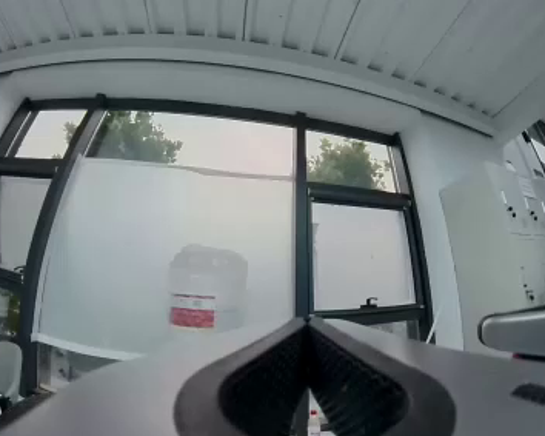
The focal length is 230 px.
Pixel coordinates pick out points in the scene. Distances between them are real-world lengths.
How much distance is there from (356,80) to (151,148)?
5.301 ft

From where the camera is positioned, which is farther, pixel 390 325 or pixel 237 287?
pixel 390 325

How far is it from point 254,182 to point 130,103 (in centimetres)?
125.8

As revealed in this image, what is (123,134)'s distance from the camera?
5.288ft

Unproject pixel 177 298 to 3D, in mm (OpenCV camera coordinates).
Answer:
(-305, 256, 711)

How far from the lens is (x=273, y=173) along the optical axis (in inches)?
64.64

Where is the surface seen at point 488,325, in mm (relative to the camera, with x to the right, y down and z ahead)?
(164, 87, 126)

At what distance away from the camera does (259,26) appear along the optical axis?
4.467ft

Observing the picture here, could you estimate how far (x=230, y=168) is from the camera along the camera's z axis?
161.3 centimetres

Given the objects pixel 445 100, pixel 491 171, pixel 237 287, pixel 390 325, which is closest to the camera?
pixel 237 287

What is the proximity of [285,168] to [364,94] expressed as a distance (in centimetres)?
87.2

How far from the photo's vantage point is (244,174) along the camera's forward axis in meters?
1.598

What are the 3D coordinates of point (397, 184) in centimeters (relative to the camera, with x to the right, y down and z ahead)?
(106.0, -28.5, 177.6)

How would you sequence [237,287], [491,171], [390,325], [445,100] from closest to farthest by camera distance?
[237,287], [491,171], [390,325], [445,100]

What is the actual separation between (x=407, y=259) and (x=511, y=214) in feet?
2.543

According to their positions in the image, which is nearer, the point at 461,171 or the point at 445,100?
the point at 461,171

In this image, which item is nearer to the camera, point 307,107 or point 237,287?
point 237,287

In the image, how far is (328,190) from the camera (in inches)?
61.19

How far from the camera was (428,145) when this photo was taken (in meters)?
1.524

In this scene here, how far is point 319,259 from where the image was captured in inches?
55.86

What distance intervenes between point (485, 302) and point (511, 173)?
0.842 m

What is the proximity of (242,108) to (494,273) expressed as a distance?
2046mm

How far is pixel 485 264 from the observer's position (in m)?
0.959
